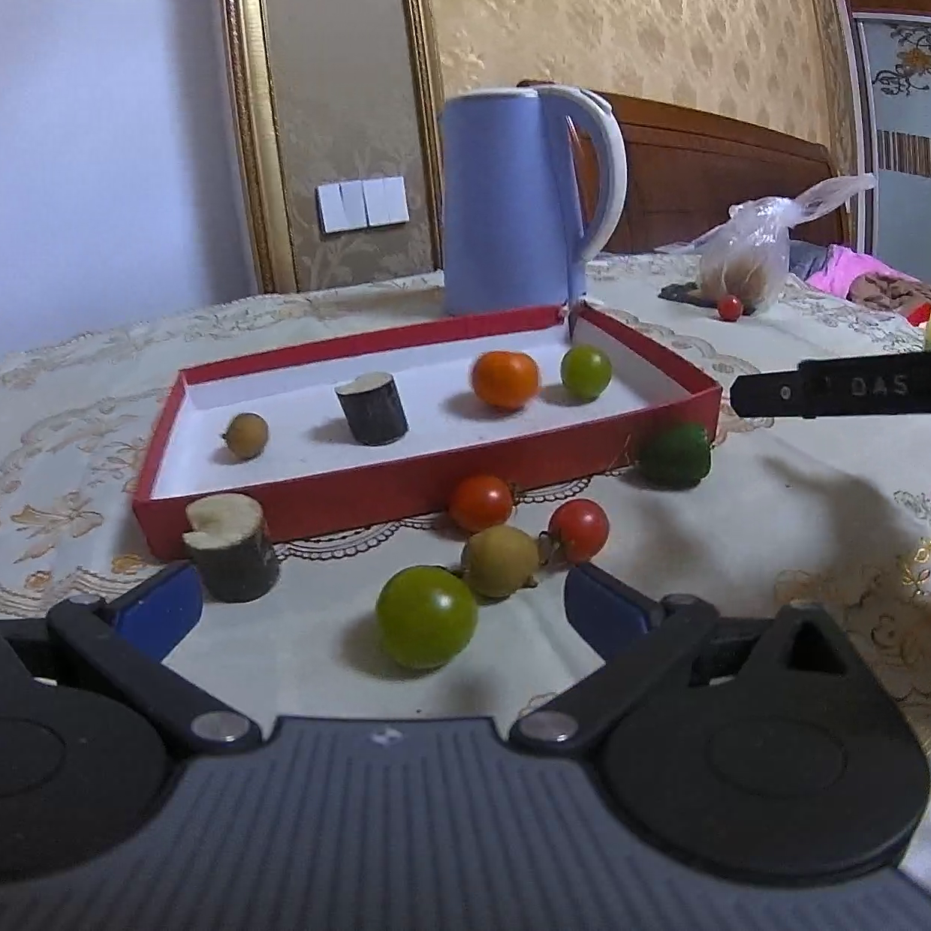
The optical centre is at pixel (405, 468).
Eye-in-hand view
Q: Express the location of the blue kettle relative to the camera as a 3D vector in inches, with the axes being x forward, y left, z up.
A: [19.1, -4.9, 6.7]
